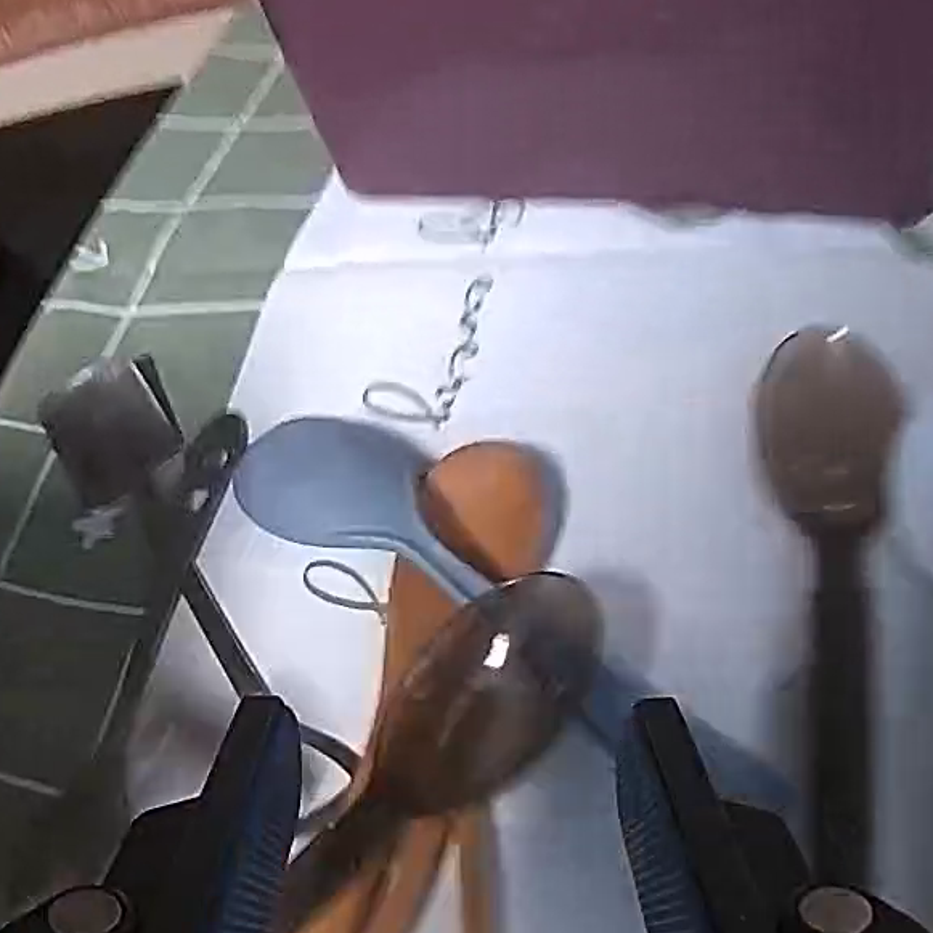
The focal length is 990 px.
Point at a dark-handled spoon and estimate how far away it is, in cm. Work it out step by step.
Position in the image: (505, 673)
Edge pixels: (305, 922), (578, 581)
Size in the image = √((578 − 305)² + (922 − 581)²) = 437 px
True size ≈ 8.5 cm
Distance = focal length × true size ÷ size in the image = 990 × 8.5 ÷ 437 = 19.3 cm
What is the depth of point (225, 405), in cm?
25.8
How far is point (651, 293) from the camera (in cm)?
24.0
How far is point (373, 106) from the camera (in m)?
0.259
